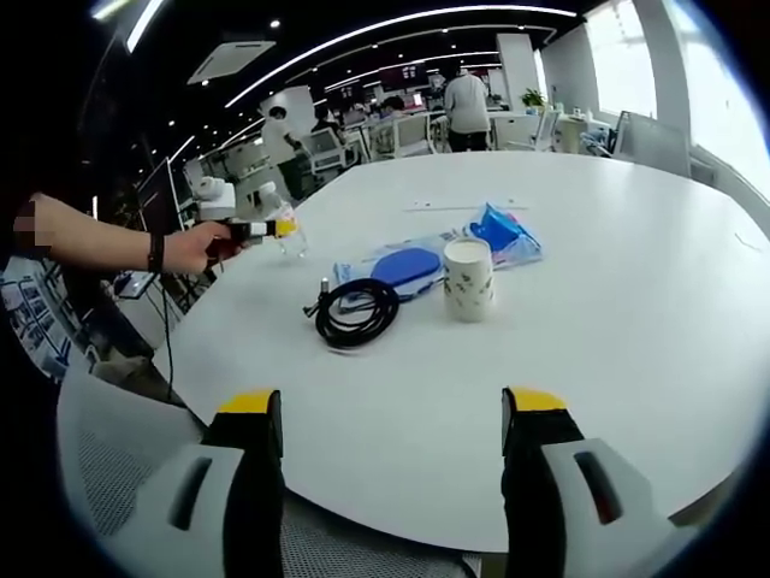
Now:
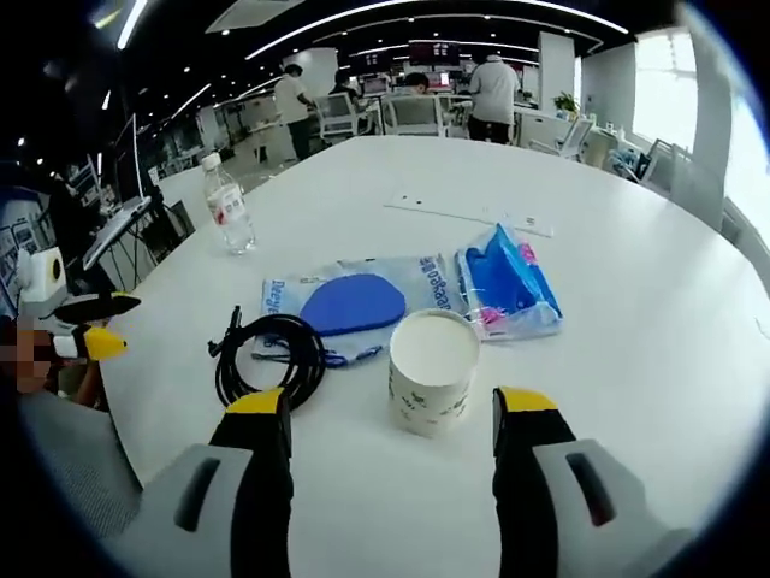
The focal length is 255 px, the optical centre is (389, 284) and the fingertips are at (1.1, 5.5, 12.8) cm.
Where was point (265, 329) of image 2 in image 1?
[347, 291]
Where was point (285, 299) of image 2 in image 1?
[354, 274]
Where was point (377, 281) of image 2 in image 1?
[417, 251]
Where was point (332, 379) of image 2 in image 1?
[404, 309]
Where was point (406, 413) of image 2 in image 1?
[459, 300]
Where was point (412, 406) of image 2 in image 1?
[463, 288]
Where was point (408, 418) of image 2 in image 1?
[461, 305]
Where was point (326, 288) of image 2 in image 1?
[382, 261]
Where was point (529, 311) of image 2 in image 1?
[517, 243]
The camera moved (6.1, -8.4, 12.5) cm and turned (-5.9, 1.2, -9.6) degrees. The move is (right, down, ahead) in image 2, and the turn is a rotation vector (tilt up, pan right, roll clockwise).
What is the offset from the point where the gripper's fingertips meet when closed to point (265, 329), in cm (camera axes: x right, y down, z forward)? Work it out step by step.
Same point in image 1: (347, 291)
Lens distortion: too large to triangulate
Depth ≈ 22.8 cm
Right of the camera ≈ -12.3 cm
Down from the camera ≈ 4.4 cm
Offset = (right, down, depth) - fingertips = (-12.3, 4.4, 22.8) - (1.1, 5.5, 12.8) = (-13.4, -1.1, 10.0) cm
Between the fingers? no
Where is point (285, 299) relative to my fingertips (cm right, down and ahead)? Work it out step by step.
Same point in image 1: (354, 274)
Lens distortion: too large to triangulate
Depth ≈ 27.4 cm
Right of the camera ≈ -11.9 cm
Down from the camera ≈ 1.7 cm
Offset = (right, down, depth) - fingertips = (-11.9, 1.7, 27.4) - (1.1, 5.5, 12.8) = (-13.0, -3.8, 14.6) cm
Between the fingers? no
